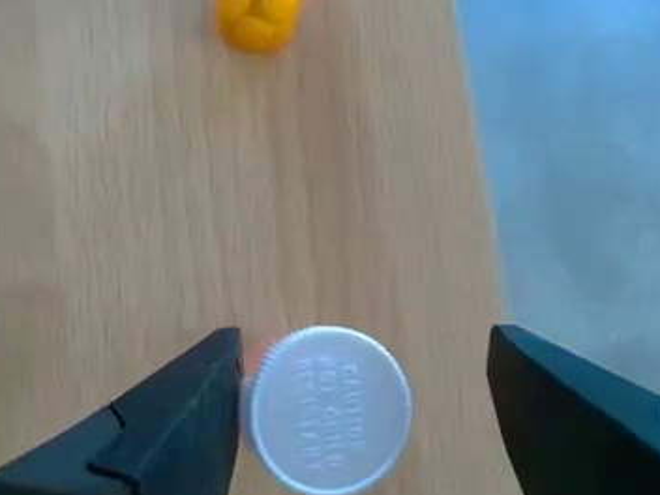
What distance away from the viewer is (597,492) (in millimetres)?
73

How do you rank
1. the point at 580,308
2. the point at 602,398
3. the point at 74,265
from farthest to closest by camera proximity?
the point at 580,308, the point at 74,265, the point at 602,398

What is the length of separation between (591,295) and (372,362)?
117.1 centimetres

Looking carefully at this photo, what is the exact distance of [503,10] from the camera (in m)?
1.19

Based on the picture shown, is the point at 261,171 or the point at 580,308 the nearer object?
the point at 261,171

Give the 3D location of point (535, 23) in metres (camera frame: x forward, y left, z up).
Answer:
(1.203, -0.405, 0.443)

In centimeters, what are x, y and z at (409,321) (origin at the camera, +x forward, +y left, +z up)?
(16.5, -2.2, -2.0)

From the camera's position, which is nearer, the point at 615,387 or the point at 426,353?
the point at 615,387

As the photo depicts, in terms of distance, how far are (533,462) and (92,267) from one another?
11.0 cm

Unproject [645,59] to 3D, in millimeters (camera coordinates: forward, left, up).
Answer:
(1243, -644, 384)

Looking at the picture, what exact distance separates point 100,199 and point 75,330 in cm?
3.3

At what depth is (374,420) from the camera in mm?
94

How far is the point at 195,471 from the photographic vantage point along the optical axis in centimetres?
7.7

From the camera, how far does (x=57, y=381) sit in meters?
0.14

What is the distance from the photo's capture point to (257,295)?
6.17 inches

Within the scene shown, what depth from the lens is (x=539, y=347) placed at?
95 millimetres

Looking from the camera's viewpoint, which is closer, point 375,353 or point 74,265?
point 375,353

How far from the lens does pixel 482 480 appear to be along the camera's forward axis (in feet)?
0.54

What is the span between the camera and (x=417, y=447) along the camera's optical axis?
6.36 inches

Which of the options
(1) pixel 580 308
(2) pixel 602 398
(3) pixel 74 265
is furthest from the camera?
(1) pixel 580 308

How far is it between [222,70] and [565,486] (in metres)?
0.13

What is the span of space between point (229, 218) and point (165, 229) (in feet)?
0.05

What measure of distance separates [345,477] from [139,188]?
93 mm
